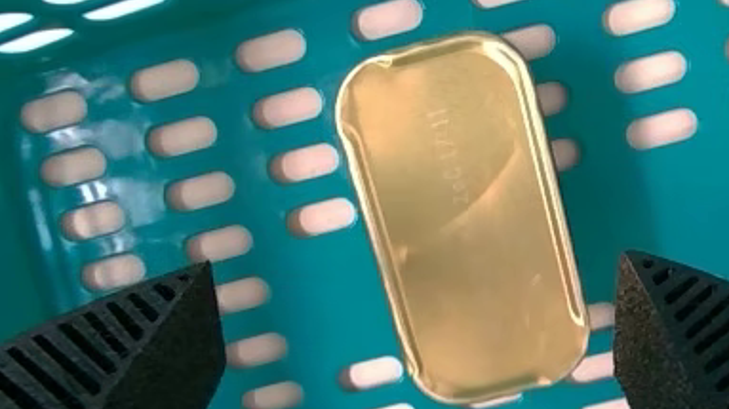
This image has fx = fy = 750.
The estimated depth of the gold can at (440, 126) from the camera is 7.3 inches.
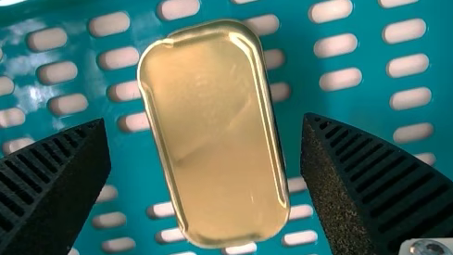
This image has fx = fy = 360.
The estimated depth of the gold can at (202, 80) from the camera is 5.6 inches.
